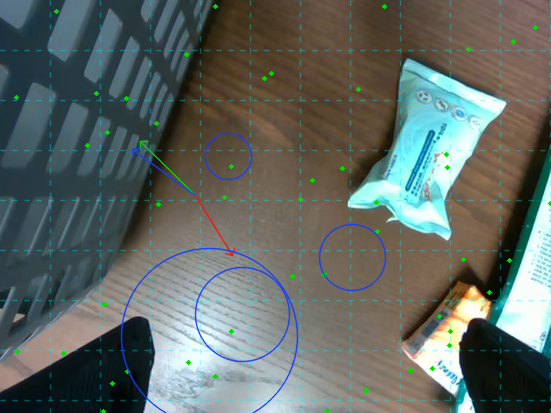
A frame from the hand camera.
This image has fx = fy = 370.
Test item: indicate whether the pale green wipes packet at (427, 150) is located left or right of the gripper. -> The lateral correction needed for the pale green wipes packet at (427, 150) is to the right.
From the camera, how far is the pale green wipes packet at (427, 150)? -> The pale green wipes packet at (427, 150) is at a depth of 27.5 centimetres.
